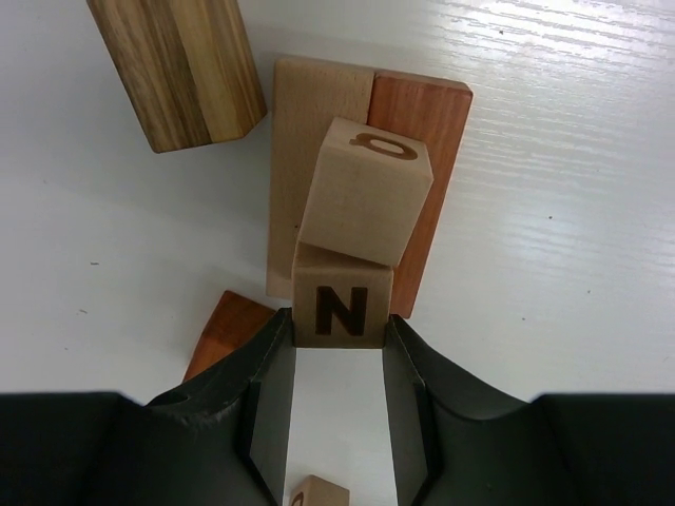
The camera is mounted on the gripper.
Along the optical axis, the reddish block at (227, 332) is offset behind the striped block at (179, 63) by 5.9 cm.
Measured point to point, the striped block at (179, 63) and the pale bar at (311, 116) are 3.9 cm apart.
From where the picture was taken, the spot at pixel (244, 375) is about 8.4 cm away.
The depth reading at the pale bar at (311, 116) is 12.8 cm.
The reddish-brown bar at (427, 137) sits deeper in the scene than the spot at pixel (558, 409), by 9.5 cm.
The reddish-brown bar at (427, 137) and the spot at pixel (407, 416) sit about 8.3 cm from each other.
